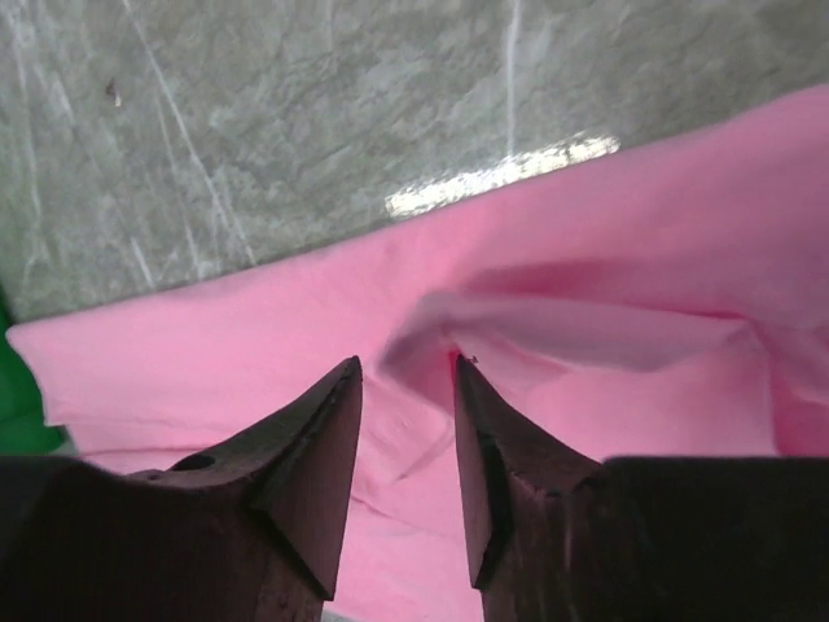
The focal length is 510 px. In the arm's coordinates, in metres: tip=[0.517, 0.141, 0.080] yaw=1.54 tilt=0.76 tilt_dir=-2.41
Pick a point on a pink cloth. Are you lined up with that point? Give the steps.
Pink cloth: pixel (637, 292)
Going straight down, the gripper lands at: (492, 316)
Error right in the picture ~ 0.049 m
Error up in the picture ~ 0.018 m
Picture right, in the arm's axes = (cos(yaw), sin(yaw)) = (cos(1.54), sin(1.54)) = (0.031, 1.000)
Picture up, in the arm's axes = (-sin(yaw), cos(yaw)) = (-1.000, 0.031)
Move = error right * picture right + error up * picture up = 0.049 * (0.031, 1.000) + 0.018 * (-1.000, 0.031) = (-0.016, 0.050) m
Goal = tip + move = (0.517, 0.141) + (-0.016, 0.050) = (0.501, 0.191) m
Length of the move = sqrt((-0.016)**2 + 0.050**2) = 0.052 m
Lined up (within 0.02 m)? 0.052 >= 0.02, so no
